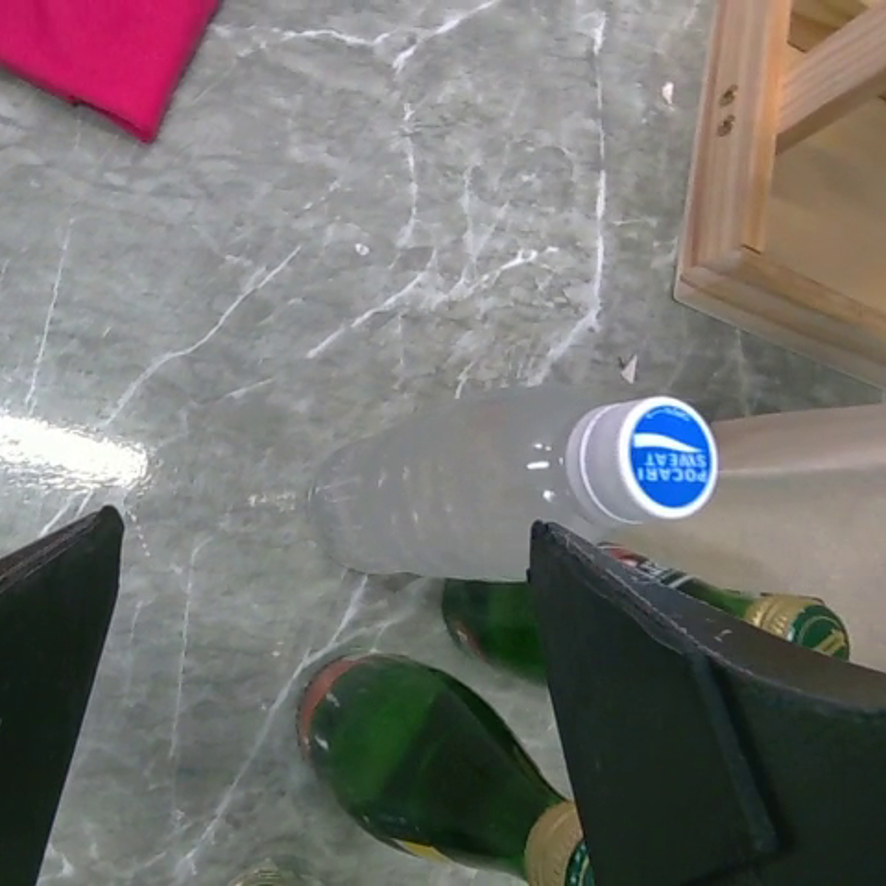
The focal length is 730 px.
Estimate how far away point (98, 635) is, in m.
0.138
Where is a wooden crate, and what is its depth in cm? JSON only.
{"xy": [816, 202], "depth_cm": 49.4}
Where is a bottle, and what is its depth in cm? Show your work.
Pixel: (418, 757)
Edges: (387, 845), (506, 726)
Span in the image = sqrt((506 - 387)^2 + (845 - 726)^2) = 168 px
Actual span: about 5.8 cm
Depth = focal length * actual span / span in the image = 730 * 5.8 / 168 = 25.2 cm
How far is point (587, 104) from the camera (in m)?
0.445
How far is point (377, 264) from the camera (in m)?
0.384
